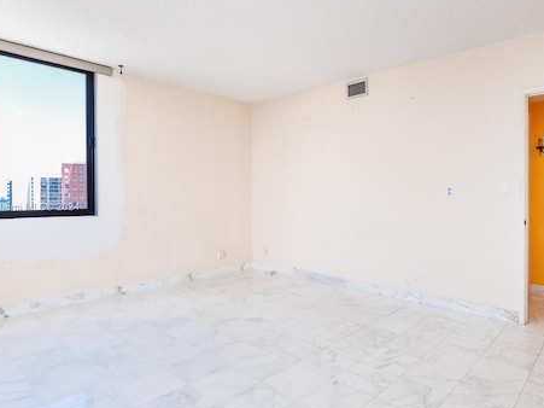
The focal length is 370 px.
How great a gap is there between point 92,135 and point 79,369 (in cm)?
265

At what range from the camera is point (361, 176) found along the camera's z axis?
174 inches

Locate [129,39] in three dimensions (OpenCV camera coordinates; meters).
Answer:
(-1.27, -1.49, 3.52)

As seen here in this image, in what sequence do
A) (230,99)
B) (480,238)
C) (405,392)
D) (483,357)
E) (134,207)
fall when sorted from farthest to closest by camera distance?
(230,99)
(134,207)
(480,238)
(483,357)
(405,392)

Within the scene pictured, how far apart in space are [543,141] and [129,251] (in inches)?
199

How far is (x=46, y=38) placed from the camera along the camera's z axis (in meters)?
3.56

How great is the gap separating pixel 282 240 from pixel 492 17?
3694mm

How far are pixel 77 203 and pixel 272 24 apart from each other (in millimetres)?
2878

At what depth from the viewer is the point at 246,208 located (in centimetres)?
584

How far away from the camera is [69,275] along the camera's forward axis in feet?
13.8

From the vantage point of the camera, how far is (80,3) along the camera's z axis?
289cm

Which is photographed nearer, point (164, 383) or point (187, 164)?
point (164, 383)

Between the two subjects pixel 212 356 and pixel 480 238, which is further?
pixel 480 238

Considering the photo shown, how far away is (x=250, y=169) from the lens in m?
5.88

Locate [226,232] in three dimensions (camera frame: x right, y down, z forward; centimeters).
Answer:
(-65, 42, 556)

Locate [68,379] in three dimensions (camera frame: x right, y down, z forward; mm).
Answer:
(-1294, 1131, 2516)

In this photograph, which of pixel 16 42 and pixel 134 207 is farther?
pixel 134 207

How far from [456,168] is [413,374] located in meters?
2.13

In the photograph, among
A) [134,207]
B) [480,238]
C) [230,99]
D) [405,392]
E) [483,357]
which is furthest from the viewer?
[230,99]

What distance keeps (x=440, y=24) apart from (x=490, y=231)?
75.2 inches

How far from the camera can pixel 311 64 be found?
4.01m

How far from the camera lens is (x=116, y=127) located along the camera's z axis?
4510mm

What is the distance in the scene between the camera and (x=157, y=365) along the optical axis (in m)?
2.66
